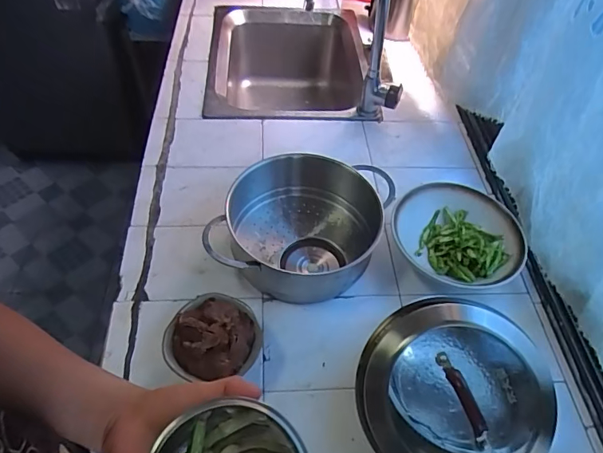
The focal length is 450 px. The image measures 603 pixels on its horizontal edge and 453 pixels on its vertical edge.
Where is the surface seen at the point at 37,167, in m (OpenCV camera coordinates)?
(-1.026, -0.227, 1.758)

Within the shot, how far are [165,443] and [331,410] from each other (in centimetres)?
34.2

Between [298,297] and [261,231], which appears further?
[261,231]

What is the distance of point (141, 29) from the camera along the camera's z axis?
4.603ft

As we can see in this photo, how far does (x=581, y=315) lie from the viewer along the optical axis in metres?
0.654

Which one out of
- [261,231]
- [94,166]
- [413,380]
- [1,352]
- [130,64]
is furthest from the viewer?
[94,166]

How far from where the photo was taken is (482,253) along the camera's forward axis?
726 mm

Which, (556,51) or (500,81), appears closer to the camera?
(556,51)

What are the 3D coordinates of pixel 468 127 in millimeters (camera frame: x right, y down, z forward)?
(361, -215, 980)

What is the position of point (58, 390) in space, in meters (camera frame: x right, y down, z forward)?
(-0.192, 0.130, 0.359)

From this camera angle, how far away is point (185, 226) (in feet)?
2.617

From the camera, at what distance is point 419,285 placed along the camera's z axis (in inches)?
29.00

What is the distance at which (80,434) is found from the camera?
351 millimetres

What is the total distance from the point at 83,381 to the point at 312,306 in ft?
1.318

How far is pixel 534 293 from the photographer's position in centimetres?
74.7

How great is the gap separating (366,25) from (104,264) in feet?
3.713

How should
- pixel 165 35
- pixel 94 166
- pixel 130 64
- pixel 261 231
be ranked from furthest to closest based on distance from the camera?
pixel 94 166 > pixel 130 64 > pixel 165 35 > pixel 261 231

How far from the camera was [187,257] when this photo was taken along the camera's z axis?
765 mm

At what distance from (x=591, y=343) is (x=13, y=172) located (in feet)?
6.332

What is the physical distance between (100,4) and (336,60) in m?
0.722

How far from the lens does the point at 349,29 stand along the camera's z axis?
1.202m

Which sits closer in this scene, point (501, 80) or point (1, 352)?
point (1, 352)

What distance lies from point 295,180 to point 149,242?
0.278m
